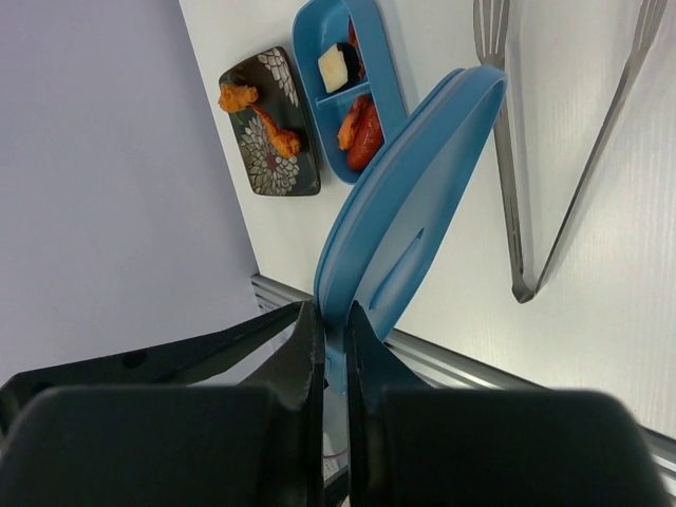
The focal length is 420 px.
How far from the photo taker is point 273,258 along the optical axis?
79.8cm

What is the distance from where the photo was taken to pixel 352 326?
116 millimetres

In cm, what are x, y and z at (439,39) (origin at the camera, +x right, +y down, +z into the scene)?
(8.7, -19.5, 36.7)

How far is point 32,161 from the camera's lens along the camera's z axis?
62.2 centimetres

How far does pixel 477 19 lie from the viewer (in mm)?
331

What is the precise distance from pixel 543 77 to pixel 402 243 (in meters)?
0.223

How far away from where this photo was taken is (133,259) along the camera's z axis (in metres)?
0.747

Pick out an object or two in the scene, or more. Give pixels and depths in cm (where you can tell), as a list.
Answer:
- flat blue lid (423, 201)
- lunch box (389, 90): 40.6 cm
- dark patterned plate (254, 156): 66.3 cm

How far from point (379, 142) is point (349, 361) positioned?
382 millimetres

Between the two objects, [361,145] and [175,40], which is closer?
[361,145]

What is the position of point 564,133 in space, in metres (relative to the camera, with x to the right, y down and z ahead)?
(0.174, -0.097, 0.320)

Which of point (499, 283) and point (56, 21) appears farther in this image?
point (56, 21)

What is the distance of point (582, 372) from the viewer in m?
0.393

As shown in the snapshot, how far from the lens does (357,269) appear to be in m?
0.118

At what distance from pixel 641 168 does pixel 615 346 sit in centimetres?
15.9

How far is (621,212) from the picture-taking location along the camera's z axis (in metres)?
0.312

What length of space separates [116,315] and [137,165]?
0.895 feet

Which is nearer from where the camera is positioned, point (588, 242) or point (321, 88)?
point (588, 242)
